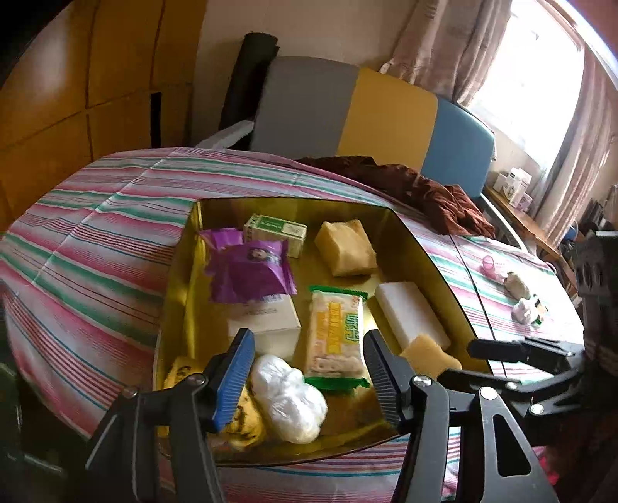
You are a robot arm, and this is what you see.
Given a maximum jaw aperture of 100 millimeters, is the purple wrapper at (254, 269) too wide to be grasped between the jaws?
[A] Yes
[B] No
B
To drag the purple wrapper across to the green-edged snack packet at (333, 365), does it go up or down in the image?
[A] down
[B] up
A
